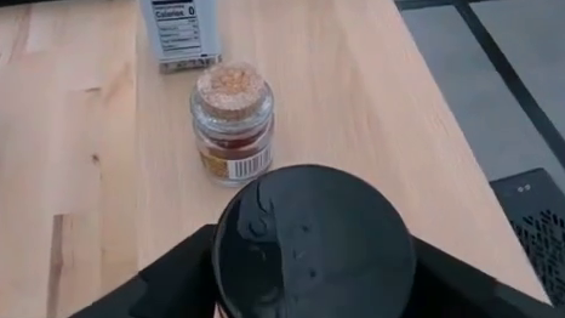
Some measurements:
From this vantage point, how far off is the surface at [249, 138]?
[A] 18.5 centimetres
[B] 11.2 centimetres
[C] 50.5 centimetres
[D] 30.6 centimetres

[A] 18.5 centimetres

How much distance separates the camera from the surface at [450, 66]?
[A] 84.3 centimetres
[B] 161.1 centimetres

[B] 161.1 centimetres

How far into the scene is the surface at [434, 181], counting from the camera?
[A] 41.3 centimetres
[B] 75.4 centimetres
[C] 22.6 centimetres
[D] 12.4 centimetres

[C] 22.6 centimetres

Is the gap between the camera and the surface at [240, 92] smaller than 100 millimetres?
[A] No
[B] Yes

[A] No

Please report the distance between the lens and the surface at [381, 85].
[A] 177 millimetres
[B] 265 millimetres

[B] 265 millimetres

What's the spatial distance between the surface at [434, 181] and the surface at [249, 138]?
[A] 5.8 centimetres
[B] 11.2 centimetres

[B] 11.2 centimetres

